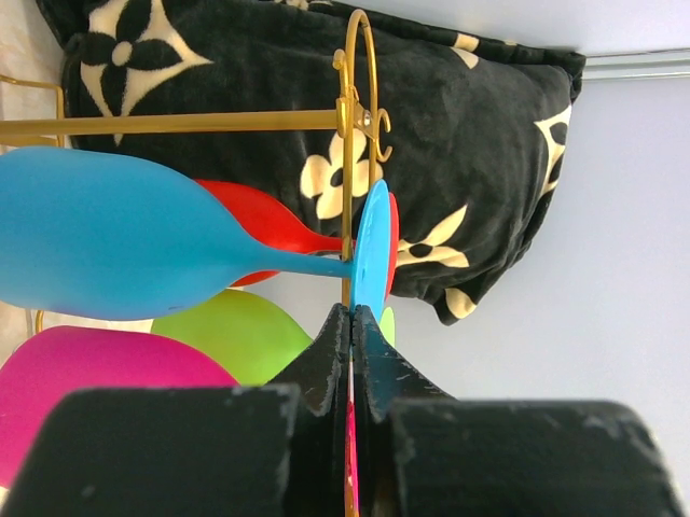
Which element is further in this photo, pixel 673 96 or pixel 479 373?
pixel 479 373

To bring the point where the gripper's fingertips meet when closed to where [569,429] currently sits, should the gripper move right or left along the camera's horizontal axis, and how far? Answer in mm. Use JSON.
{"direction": "right", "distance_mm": 16}

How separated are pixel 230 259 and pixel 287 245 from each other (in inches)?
5.10

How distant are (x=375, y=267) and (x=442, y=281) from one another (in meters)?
0.516

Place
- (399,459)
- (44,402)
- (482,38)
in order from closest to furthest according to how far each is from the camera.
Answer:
1. (399,459)
2. (44,402)
3. (482,38)

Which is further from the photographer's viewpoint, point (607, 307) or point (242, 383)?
point (607, 307)

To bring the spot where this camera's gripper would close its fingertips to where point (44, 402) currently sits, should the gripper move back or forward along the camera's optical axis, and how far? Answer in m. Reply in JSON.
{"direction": "forward", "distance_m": 0.032}

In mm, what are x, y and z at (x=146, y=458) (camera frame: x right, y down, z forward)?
(-15, 15, 31)

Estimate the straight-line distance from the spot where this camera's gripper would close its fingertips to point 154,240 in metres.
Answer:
0.080

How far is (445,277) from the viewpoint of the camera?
0.660 meters

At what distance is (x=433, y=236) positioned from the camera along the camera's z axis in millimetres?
571

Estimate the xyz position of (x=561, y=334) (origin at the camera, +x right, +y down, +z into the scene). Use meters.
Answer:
(0.351, 0.126, 0.697)

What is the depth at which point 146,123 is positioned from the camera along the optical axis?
25.7 cm

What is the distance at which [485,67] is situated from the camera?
0.526m

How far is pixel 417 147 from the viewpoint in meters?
0.487

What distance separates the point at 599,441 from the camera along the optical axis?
3.1 cm

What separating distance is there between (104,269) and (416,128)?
0.397 meters

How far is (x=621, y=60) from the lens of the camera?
2.001ft

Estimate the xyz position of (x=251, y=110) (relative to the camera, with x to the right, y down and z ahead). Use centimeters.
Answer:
(-9.9, -14.9, 42.0)

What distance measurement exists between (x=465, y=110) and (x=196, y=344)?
1.306ft

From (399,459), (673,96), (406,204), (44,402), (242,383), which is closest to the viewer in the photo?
(399,459)

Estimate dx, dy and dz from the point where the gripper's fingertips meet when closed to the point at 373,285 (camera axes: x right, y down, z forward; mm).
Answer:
(9, -8, 28)

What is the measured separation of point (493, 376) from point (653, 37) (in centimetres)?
56.0

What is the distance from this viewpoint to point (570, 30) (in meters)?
0.550

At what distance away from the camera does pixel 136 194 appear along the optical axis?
16.0 centimetres

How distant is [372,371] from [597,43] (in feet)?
2.239

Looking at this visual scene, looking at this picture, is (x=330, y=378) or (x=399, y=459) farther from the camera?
(x=330, y=378)
